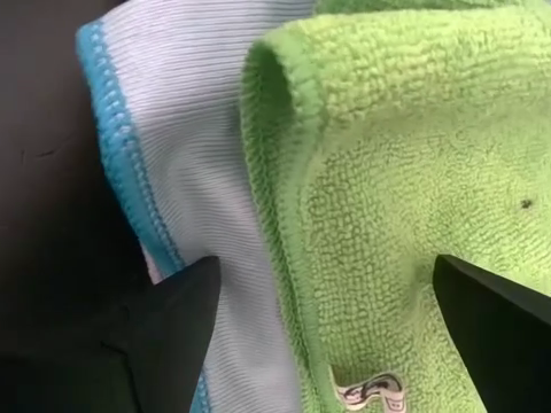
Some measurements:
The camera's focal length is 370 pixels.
the green towel @ (x=434, y=118) height off gripper centerline, wrist view: Up 4.5 centimeters.
finger alignment to the small white tag @ (x=382, y=386): Right 1.5 centimeters; down 3.0 centimeters.
the green towel @ (x=434, y=118) left/right from fingers: Right 2.6 centimeters.
